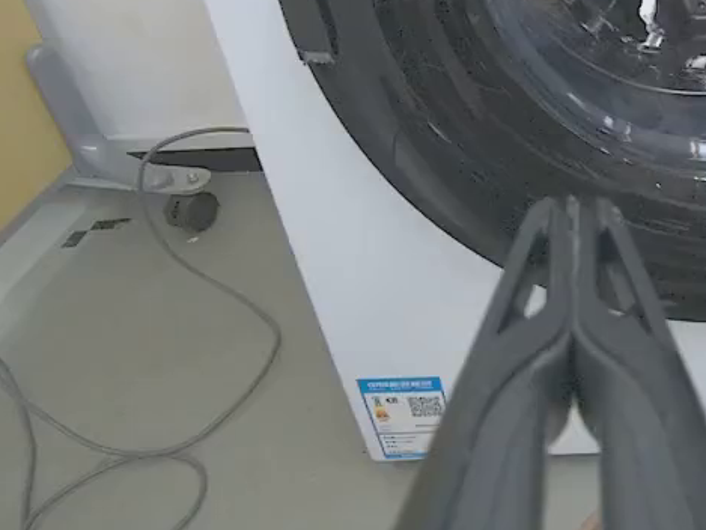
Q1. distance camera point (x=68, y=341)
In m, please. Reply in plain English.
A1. Close to 1.022 metres.

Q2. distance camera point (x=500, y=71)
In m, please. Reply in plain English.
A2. Close to 0.421 metres.

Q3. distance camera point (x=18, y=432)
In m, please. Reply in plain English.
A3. Close to 0.925 metres.

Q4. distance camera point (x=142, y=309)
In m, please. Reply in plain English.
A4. Close to 1.033 metres.

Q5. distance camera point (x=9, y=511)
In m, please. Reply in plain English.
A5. Close to 0.841 metres.

